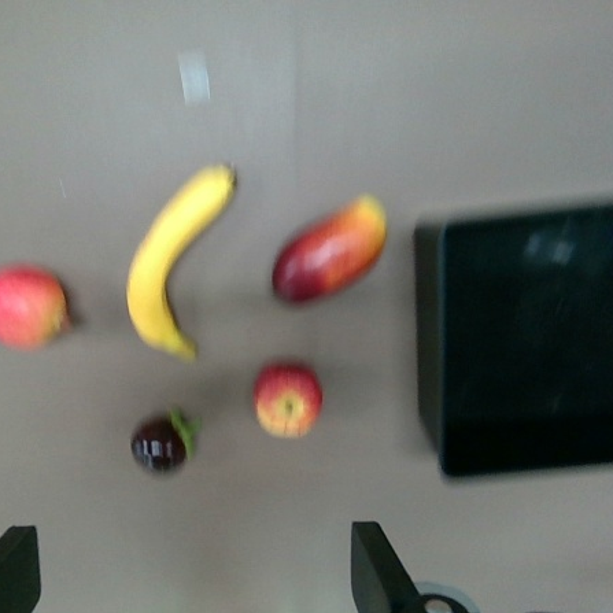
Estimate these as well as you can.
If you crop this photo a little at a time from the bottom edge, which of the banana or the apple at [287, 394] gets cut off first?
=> The apple
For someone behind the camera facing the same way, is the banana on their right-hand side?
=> No
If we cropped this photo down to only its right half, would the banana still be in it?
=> No
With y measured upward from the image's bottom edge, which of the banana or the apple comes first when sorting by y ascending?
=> The apple
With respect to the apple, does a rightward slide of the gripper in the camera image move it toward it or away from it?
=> Toward it
